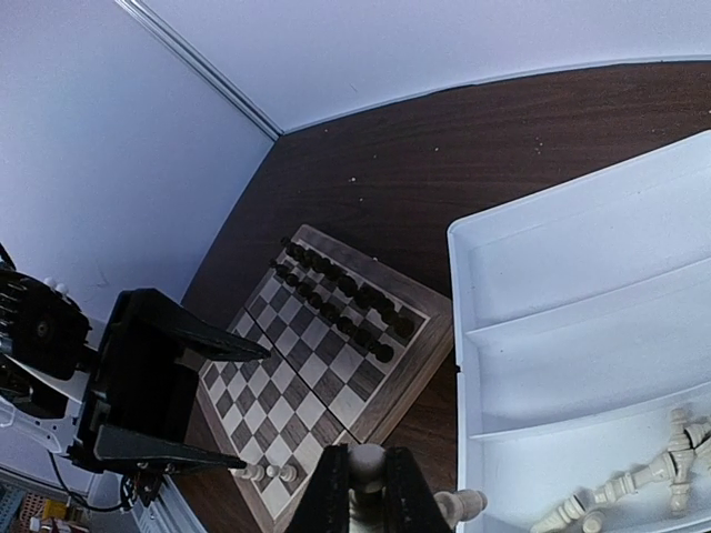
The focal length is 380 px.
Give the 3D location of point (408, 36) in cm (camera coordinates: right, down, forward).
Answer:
(7.2, -34.6, 50.0)

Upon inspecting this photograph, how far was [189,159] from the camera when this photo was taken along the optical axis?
2.499ft

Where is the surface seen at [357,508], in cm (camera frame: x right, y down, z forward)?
(-0.1, 6.4, 8.5)

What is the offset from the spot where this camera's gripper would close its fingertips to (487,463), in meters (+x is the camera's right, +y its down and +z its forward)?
(0.091, 0.093, 0.149)

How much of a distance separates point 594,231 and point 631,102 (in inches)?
7.09

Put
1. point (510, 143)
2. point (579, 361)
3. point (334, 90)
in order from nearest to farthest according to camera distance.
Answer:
point (579, 361)
point (510, 143)
point (334, 90)

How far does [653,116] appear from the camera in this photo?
0.944ft

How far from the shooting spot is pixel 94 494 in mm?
569

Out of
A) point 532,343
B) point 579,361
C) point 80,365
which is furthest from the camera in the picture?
point 532,343

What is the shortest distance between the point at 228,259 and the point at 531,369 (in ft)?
1.852

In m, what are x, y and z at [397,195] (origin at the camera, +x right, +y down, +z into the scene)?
(0.046, -0.085, 0.469)

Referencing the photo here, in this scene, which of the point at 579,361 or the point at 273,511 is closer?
the point at 579,361

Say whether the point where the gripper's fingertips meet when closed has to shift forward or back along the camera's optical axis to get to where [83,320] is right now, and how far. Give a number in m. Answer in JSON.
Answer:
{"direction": "forward", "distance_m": 0.056}

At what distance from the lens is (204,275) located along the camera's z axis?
70.7cm

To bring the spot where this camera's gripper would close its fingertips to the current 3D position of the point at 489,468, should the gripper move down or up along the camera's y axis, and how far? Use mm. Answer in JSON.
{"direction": "down", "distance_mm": 95}

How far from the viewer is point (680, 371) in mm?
185

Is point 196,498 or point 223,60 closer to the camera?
point 196,498

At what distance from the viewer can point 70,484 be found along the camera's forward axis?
0.570m

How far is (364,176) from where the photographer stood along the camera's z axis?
1.762ft

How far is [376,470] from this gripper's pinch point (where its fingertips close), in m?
0.010

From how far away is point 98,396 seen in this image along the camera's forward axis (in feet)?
0.541

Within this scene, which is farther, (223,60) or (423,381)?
(223,60)

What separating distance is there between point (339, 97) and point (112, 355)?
650mm

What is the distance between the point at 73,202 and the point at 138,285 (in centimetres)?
22.3

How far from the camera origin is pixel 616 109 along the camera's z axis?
32.2cm

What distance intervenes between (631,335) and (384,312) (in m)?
0.211
